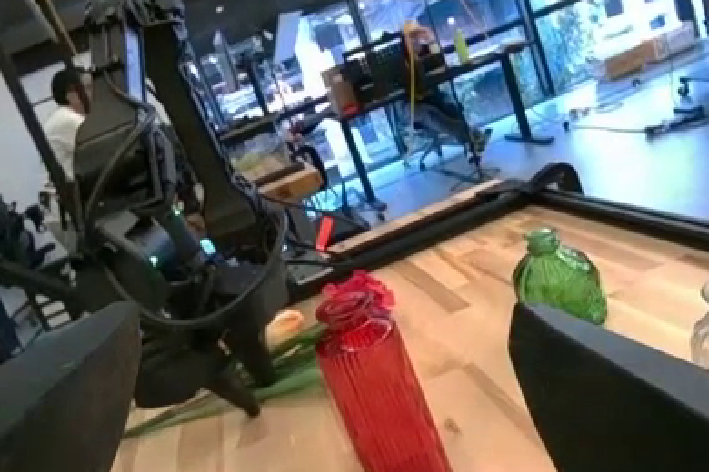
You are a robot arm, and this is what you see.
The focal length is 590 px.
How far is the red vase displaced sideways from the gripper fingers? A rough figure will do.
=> 4cm to the right
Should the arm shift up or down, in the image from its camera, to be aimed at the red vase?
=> Down
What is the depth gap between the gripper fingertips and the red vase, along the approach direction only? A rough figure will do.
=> 19cm
